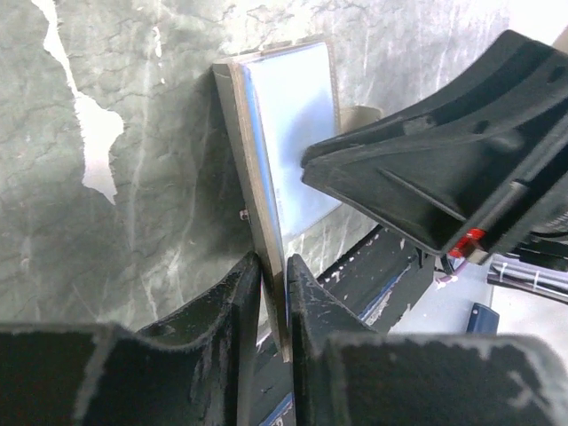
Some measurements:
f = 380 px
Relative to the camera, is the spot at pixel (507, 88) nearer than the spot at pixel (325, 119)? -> yes
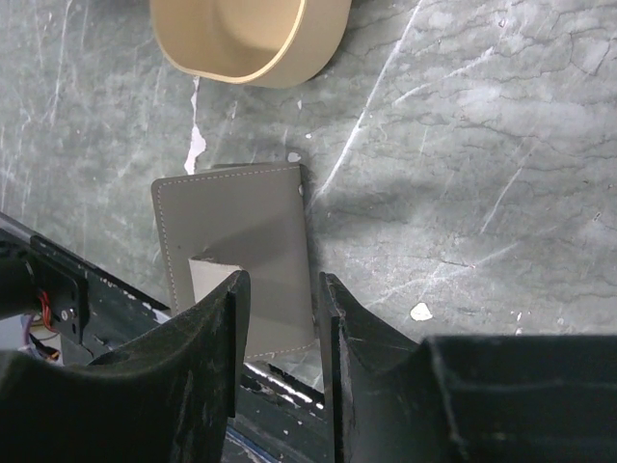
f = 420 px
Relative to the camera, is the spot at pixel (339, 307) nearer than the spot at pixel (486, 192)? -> yes
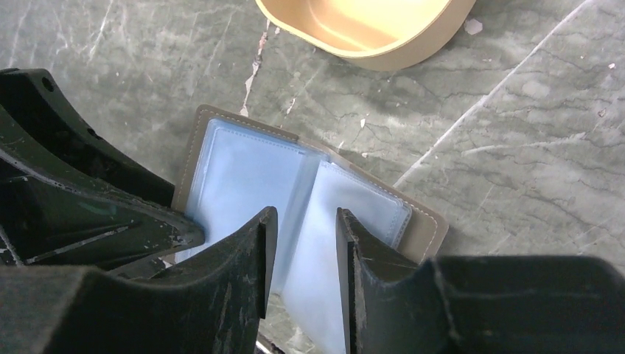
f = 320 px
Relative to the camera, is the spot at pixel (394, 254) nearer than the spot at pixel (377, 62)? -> yes
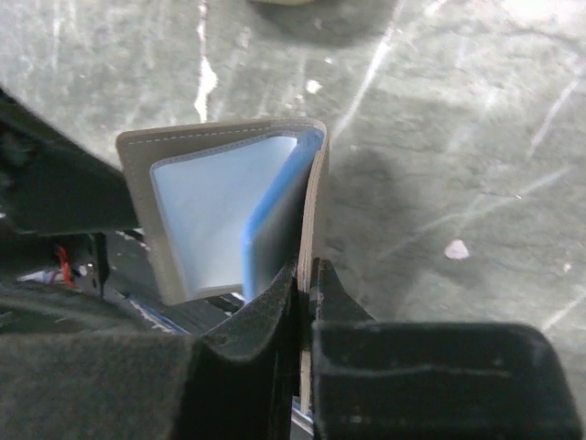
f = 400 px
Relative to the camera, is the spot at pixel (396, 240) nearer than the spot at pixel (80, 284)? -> yes
